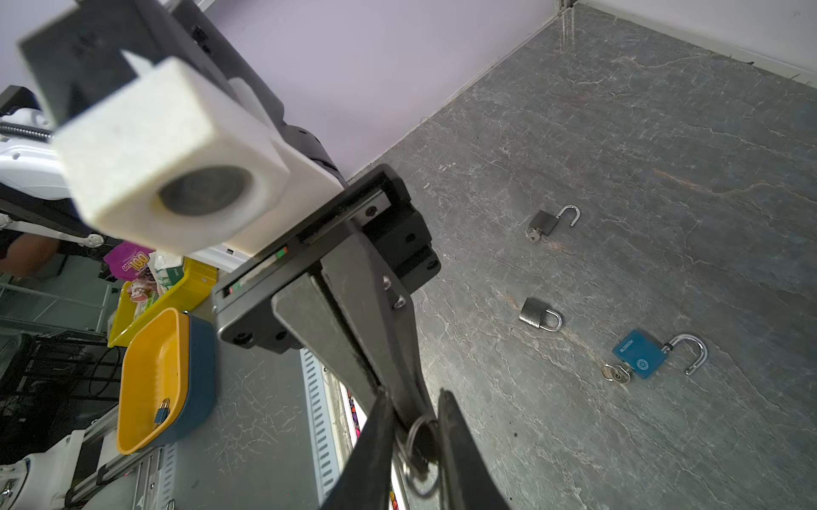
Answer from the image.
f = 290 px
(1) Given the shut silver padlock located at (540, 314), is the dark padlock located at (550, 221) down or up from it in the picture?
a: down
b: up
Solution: b
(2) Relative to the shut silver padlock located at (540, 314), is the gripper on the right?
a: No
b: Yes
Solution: a
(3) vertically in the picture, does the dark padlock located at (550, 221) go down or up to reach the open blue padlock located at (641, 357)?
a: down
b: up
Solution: a
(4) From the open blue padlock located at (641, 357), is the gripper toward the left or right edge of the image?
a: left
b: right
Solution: a
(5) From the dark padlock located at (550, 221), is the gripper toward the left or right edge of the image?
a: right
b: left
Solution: b
